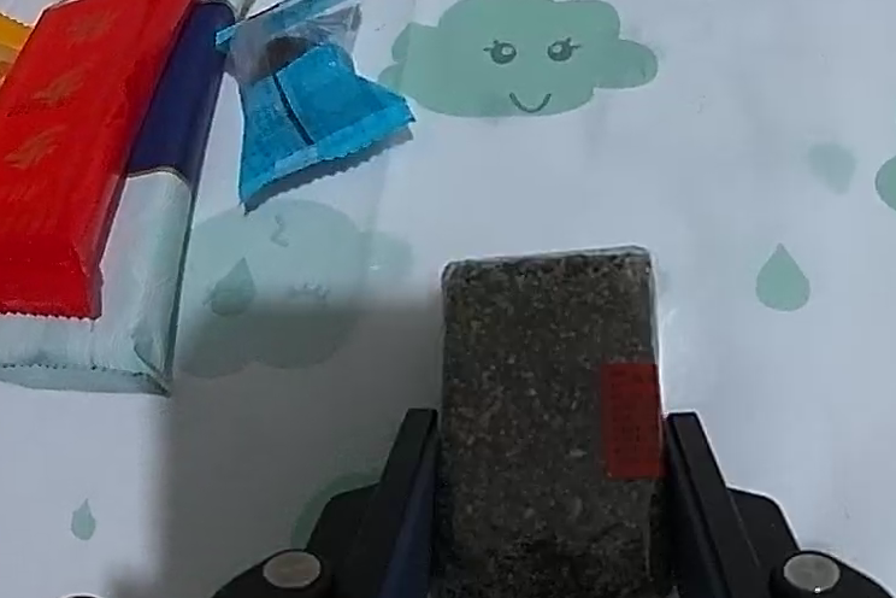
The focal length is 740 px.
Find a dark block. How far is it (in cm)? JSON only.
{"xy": [552, 441], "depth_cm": 10.6}
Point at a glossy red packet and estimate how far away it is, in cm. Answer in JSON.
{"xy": [23, 223], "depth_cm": 13.3}
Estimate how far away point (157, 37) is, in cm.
16.3
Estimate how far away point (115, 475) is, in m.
0.134
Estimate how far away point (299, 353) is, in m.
0.146
